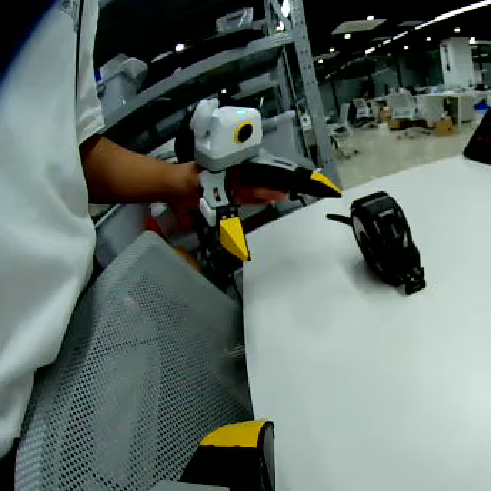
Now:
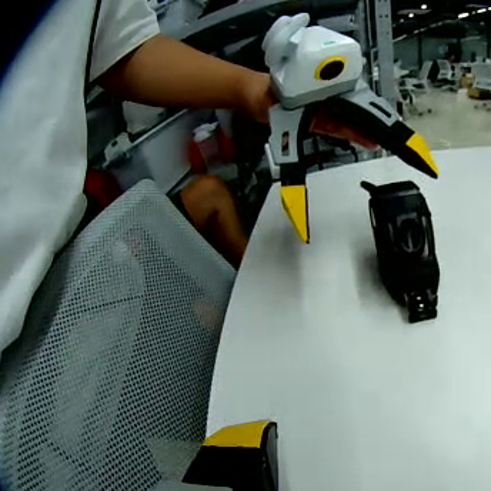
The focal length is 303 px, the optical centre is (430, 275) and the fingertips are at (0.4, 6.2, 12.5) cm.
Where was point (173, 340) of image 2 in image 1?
[196, 370]
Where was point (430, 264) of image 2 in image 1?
[411, 249]
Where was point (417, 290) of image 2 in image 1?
[406, 271]
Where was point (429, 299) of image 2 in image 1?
[417, 274]
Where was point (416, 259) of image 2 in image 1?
[399, 246]
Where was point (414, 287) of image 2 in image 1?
[403, 269]
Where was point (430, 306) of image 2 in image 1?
[419, 278]
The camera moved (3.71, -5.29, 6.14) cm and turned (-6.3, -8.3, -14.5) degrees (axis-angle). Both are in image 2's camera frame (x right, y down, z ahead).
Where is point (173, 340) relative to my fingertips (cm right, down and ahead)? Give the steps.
In image 1: (196, 370)
Lens distortion: too large to triangulate
Depth by eye ≈ 20.9 cm
Right of the camera ≈ -24.9 cm
Down from the camera ≈ 6.3 cm
From the fingertips = (right, down, depth) − fingertips = (-24.9, 6.3, 20.9) − (0.4, 6.2, 12.5) = (-25.3, 0.1, 8.4) cm
Is that point where the fingertips would close? no
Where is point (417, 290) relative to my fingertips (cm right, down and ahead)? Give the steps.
In image 1: (406, 271)
Lens distortion: small
With the camera's turn undone = (406, 271) rotated by (6.3, 8.3, 14.5) degrees = (456, 237)
Parallax in y = 237 − 290 = -53 px
Pixels from centre = 237 − 275 = -38 px
Depth = (focal length × move down − pixels from centre × move ahead) ÷ parallax = (303 × (-5.29) − (-38) × 6.14) ÷ (-53) = (-1602.87 − (-233.32)) ÷ (-53) = -1369.55 ÷ (-53) = 25.8 cm
Right of the camera = (x − centre x) × depth ÷ focal length = (417 − 430) × 25.8 ÷ 303 = -1.1 cm
Down from the camera = (y − centre y) × depth ÷ focal length = (290 − 275) × 25.8 ÷ 303 = 1.3 cm
From the fingertips = (right, down, depth) − fingertips = (-1.1, 1.3, 25.8) − (0.4, 6.2, 12.5) = (-1.5, -4.9, 13.3) cm
Is that point where the fingertips would close? no
